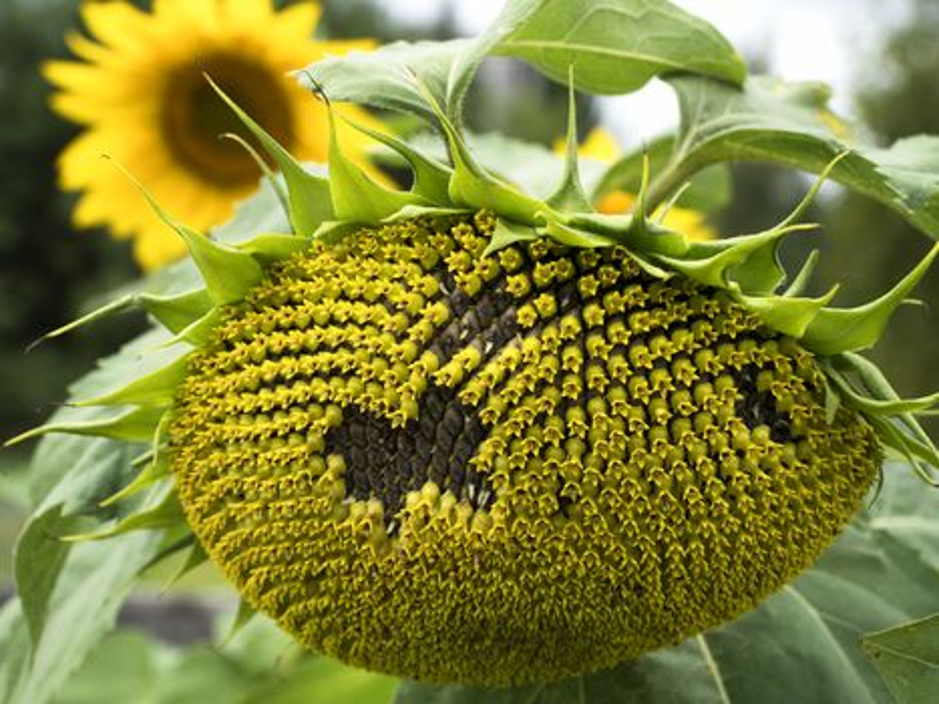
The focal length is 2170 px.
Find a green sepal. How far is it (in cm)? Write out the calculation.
Pixel: (149, 302)
Endpoints: (31, 344), (210, 300)
Size in pixels = √((210 − 31)² + (344 − 300)²) = 184 px
Physical size ≈ 5.6 cm
Depth = focal length × physical size ÷ size in pixels = 2170 × 5.6 ÷ 184 = 66.0 cm
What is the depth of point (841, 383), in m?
0.632
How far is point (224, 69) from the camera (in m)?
1.290
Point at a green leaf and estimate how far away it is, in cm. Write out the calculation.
Pixel: (387, 75)
Endpoints: (302, 83), (469, 45)
Size in pixels = √((469 − 302)² + (83 − 45)²) = 171 px
Physical size ≈ 5.5 cm
Depth = focal length × physical size ÷ size in pixels = 2170 × 5.5 ÷ 171 = 69.8 cm
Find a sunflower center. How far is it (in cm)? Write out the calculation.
Pixel: (218, 119)
Endpoints: (179, 161), (268, 69)
Size in pixels = √((268 − 179)² + (161 − 69)²) = 128 px
Physical size ≈ 7.6 cm
Depth = focal length × physical size ÷ size in pixels = 2170 × 7.6 ÷ 128 = 128.8 cm
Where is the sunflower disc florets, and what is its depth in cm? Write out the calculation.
Pixel: (503, 455)
Endpoints: (171, 437), (871, 473)
Size in pixels = √((871 − 171)² + (473 − 437)²) = 701 px
Physical size ≈ 20.2 cm
Depth = focal length × physical size ÷ size in pixels = 2170 × 20.2 ÷ 701 = 62.5 cm
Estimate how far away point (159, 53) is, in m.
1.265
